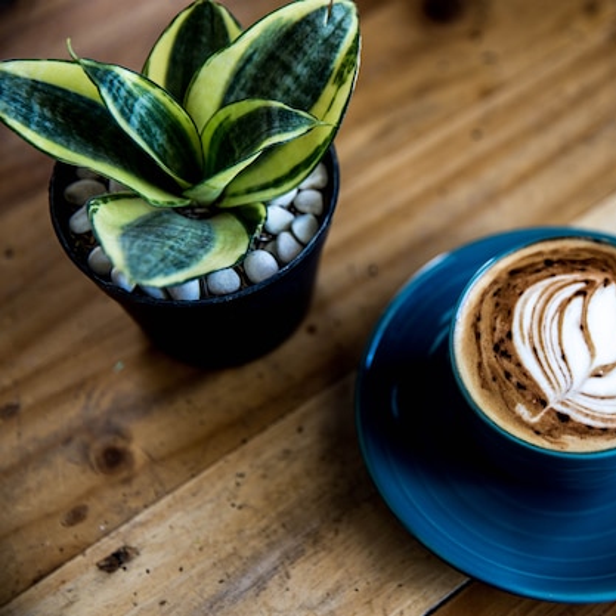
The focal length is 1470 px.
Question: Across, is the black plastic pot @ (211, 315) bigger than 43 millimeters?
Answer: yes

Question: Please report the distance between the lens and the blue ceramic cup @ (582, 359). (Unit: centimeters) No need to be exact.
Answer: That's 52 centimeters.

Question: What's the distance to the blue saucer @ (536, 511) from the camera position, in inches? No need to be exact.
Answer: That's 22 inches.

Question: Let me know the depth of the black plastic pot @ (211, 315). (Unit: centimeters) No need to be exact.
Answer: Maybe 54 centimeters.

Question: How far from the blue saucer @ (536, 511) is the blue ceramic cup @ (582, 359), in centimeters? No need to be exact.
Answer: About 6 centimeters.

